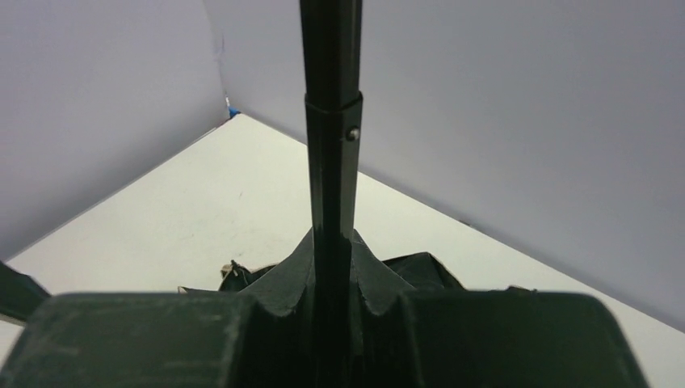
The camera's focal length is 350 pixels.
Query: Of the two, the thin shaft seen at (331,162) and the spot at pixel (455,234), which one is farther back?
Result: It's the spot at pixel (455,234).
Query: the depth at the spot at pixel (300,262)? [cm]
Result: I'd say 10.2cm.
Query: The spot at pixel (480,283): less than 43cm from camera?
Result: nope
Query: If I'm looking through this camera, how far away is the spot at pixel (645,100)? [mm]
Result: That's 375mm.
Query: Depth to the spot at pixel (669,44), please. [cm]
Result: It's 33.9cm away.
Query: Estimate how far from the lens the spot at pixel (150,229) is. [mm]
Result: About 610mm.
